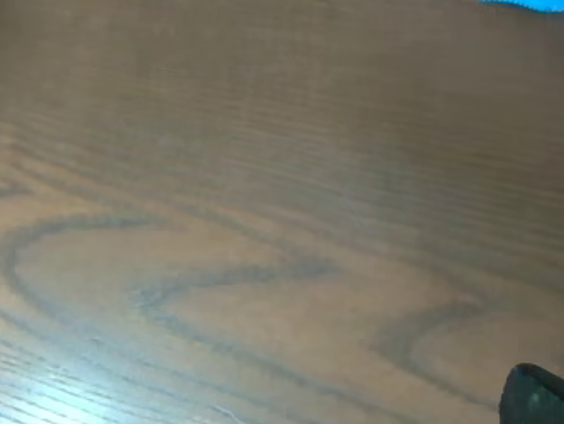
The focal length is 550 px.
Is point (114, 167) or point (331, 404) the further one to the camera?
point (114, 167)

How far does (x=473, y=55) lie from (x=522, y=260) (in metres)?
0.124

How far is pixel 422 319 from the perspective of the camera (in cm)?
30.4

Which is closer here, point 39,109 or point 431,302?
point 431,302

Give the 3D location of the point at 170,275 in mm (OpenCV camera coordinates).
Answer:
(-66, 37, 317)

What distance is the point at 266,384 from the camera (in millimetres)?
299

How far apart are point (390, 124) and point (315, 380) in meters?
0.152

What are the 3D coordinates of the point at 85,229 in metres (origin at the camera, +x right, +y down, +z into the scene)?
(-0.120, 0.011, 0.326)

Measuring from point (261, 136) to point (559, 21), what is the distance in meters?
0.189

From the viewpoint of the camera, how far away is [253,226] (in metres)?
0.321

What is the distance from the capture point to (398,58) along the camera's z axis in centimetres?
34.1

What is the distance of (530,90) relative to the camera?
0.331m

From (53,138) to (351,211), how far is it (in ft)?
0.637

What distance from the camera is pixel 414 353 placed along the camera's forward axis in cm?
29.9

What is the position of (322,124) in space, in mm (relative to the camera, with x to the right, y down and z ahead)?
(23, -52, 334)

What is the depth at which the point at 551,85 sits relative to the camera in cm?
33.1

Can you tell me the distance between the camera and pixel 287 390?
29.8 centimetres

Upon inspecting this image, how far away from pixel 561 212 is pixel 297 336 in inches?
6.23

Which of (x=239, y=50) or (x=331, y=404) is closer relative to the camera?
(x=331, y=404)

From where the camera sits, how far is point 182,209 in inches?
12.83

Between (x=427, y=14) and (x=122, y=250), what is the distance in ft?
0.772
